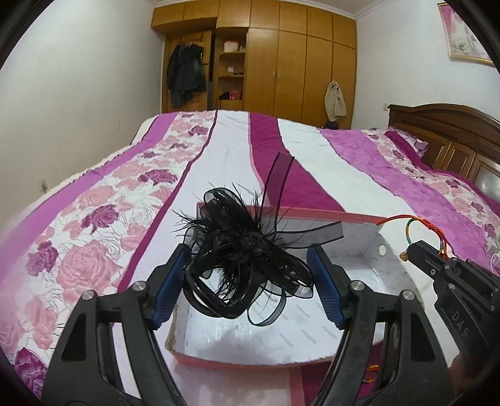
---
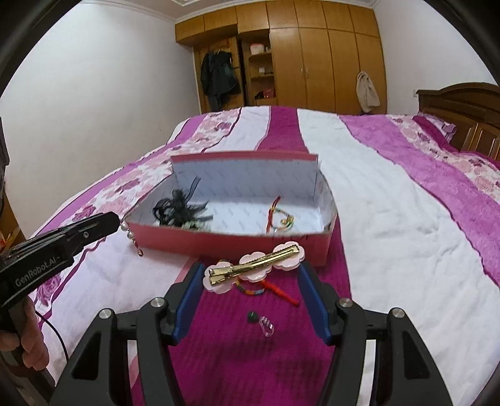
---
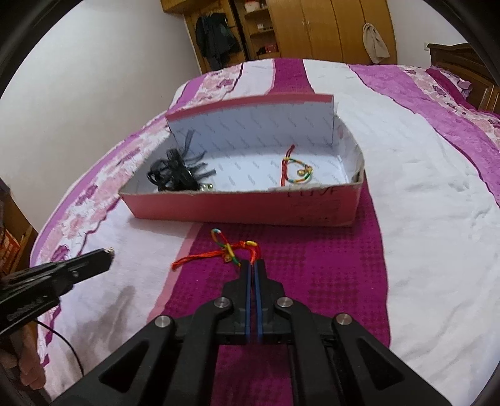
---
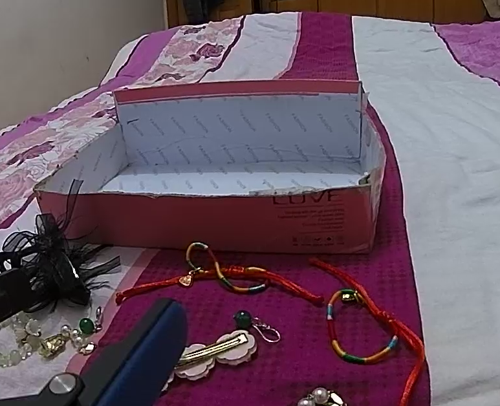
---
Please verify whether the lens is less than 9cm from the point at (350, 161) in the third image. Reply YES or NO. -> NO.
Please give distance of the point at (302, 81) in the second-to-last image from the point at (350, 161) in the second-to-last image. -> Roughly 81.3cm.
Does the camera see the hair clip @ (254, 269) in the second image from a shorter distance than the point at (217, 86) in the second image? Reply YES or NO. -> YES.
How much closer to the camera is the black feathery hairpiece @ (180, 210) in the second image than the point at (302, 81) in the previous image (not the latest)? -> 47.2cm.
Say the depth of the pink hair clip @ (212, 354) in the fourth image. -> Roughly 18.5cm.
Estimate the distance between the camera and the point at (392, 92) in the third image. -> Roughly 51.3cm.
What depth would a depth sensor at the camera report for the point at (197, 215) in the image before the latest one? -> Roughly 18.8cm.
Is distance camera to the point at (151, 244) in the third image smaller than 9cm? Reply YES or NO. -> NO.
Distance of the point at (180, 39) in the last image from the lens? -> Roughly 128.6cm.
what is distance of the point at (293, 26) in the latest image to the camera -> Roughly 122.5cm.
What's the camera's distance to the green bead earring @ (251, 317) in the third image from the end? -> Roughly 15.1cm.
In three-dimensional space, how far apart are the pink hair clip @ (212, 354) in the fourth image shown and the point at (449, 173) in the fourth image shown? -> Roughly 26.3cm.
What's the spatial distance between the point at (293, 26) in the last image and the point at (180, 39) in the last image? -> Roughly 39.1cm.
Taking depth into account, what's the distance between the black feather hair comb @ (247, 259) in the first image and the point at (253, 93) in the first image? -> Roughly 253.4cm.
